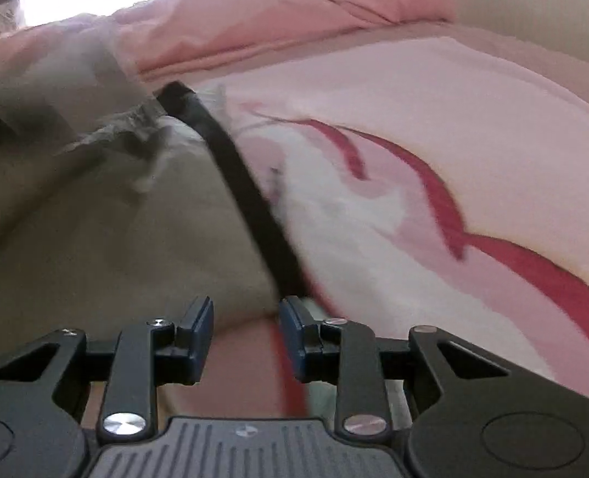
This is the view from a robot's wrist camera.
nearer item, pixel (418,260) vs pixel (324,21): Pixel (418,260)
depth to pixel (231,18): 67.5 centimetres
pixel (127,367) camera depth: 7.2 centimetres
pixel (566,364) camera range: 15.3 centimetres
pixel (444,279) distance to camera: 20.4 centimetres
pixel (549,310) observed depth: 17.7 centimetres
